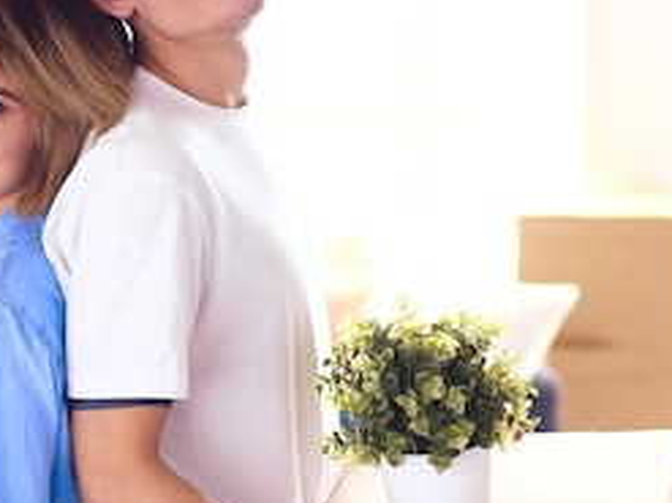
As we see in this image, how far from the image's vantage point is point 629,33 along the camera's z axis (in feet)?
19.4

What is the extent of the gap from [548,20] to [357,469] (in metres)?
3.36

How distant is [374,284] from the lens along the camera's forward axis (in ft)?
16.8

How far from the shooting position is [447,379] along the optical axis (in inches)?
97.2

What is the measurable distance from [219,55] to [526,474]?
0.54 meters

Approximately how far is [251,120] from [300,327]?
0.22 m

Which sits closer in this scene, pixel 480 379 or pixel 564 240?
pixel 480 379

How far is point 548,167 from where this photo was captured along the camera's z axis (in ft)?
19.9

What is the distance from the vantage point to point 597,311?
228 inches

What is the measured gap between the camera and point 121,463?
242 centimetres

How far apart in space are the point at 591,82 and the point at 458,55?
357 millimetres

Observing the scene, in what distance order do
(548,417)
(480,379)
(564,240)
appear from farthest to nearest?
(564,240) > (548,417) > (480,379)

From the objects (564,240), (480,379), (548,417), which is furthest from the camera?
(564,240)

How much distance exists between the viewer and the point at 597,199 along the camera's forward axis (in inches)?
235

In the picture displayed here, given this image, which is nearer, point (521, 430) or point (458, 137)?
point (521, 430)

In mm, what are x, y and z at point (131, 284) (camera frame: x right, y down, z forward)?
(-186, 30, 2404)

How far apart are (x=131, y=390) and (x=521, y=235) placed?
3.45m

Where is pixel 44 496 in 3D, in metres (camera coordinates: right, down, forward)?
(-0.27, 0.23, 2.43)

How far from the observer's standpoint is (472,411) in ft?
8.14

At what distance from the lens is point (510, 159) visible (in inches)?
242

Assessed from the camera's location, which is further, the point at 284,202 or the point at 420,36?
the point at 420,36

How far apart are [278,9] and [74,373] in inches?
150

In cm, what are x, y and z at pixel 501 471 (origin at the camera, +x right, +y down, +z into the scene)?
(17, 23, 275)
